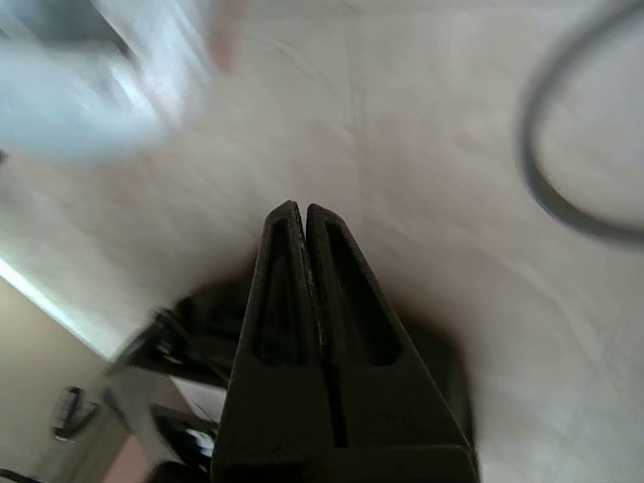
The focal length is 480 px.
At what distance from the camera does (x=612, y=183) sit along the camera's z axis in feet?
1.602

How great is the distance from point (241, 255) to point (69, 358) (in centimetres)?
74.6

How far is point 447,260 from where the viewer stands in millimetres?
621

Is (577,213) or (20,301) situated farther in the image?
(20,301)

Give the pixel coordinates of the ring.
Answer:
(532, 184)

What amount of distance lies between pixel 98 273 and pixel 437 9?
2.543 ft

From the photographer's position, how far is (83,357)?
47.26 inches

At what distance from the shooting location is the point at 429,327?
725 millimetres

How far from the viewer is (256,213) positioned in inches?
25.90

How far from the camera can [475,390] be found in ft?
2.634

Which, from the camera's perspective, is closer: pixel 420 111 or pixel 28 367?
pixel 420 111

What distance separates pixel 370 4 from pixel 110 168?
449mm

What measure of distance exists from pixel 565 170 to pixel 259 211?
1.197ft

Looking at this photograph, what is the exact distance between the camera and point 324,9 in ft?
1.450

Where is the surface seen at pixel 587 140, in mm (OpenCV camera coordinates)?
(240, -93, 465)

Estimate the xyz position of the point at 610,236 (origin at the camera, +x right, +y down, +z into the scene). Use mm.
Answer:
(295, -5, 530)

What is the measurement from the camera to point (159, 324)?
0.538 meters
